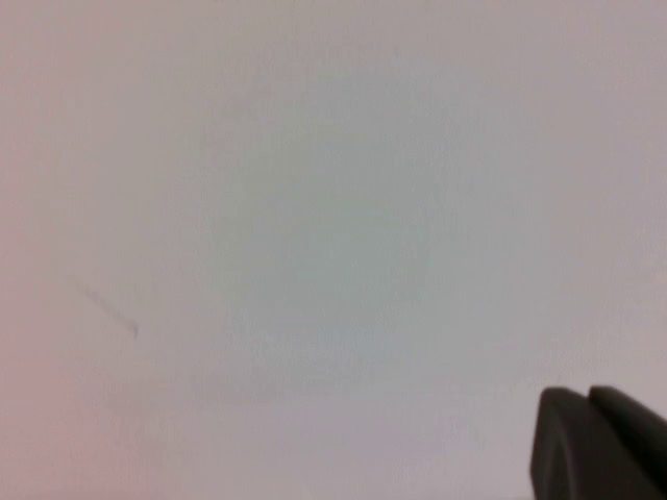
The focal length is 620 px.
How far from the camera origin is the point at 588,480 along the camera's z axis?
0.274 feet

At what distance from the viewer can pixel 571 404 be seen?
10.5 cm

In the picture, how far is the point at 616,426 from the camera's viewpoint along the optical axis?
0.322 ft
